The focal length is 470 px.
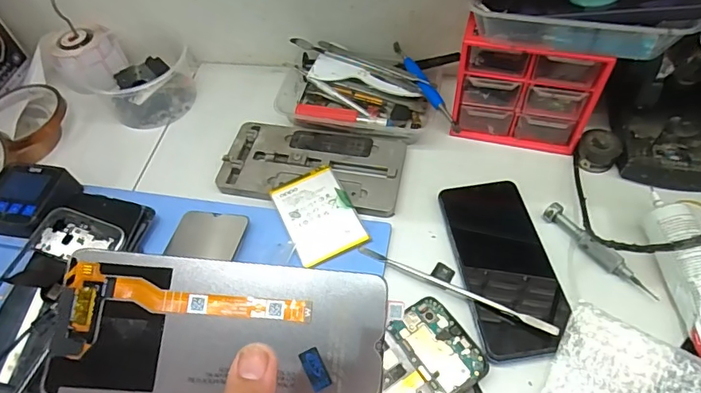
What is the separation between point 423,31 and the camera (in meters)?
0.504

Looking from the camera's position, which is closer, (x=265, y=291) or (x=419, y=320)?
(x=265, y=291)

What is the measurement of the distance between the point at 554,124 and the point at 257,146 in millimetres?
296

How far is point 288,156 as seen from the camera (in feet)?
1.550

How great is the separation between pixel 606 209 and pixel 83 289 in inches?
16.33

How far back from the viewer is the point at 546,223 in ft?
1.389

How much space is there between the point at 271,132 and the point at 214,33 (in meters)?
0.163

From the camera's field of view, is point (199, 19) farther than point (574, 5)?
Yes

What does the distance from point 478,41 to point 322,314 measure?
0.929 ft

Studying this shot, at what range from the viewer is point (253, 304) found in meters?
0.234

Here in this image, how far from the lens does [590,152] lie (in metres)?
0.453

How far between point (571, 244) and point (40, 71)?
609mm

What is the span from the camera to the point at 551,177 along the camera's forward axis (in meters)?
0.453

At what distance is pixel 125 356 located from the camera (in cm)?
22.3

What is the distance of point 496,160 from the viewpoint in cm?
47.3

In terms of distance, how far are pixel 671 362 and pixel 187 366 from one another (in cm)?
32.0

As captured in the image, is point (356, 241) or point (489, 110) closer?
point (356, 241)

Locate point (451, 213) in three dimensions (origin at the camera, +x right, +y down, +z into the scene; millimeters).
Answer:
(92, 15, 429)

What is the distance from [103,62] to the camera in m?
0.552

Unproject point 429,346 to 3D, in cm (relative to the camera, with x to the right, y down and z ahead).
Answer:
(6.0, 11.3, 35.6)

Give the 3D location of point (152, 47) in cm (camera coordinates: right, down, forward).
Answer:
(-24.5, -18.5, 58.6)

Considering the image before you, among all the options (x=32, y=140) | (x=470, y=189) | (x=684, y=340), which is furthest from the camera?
(x=32, y=140)

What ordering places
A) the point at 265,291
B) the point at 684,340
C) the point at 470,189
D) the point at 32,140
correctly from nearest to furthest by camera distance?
1. the point at 265,291
2. the point at 684,340
3. the point at 470,189
4. the point at 32,140
